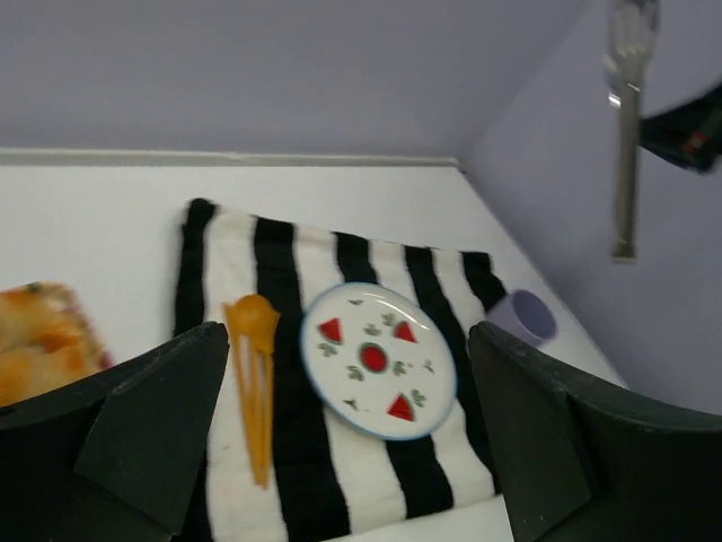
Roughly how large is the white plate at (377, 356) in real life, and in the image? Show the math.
Actual size ≈ 20.4 cm
Edge pixels: (309, 309), (448, 413)
Apparent size = sqrt((448 - 309)^2 + (413 - 309)^2) = 174 px
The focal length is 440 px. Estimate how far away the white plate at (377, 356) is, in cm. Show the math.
Distance from the camera = focal length * actual size / apparent size = 440 * 20.4 / 174 = 51.6 cm
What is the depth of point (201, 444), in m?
0.125
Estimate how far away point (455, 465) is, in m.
0.488
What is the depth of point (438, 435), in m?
0.501
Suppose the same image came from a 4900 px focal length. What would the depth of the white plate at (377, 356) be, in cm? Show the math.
Distance from the camera = focal length * actual size / apparent size = 4900 * 20.4 / 174 = 574.5 cm
